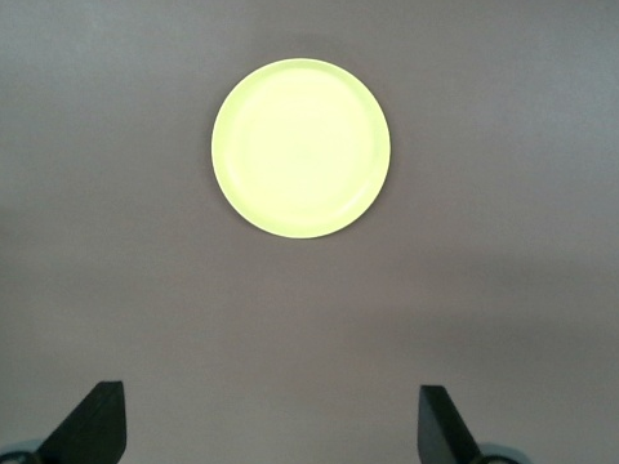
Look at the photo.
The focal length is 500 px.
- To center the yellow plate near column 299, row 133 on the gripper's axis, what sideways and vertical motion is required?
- right 0.3 cm, up 10.4 cm
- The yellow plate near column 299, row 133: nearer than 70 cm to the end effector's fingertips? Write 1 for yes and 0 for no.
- 1
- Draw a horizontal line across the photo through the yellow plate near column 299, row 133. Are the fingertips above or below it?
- below
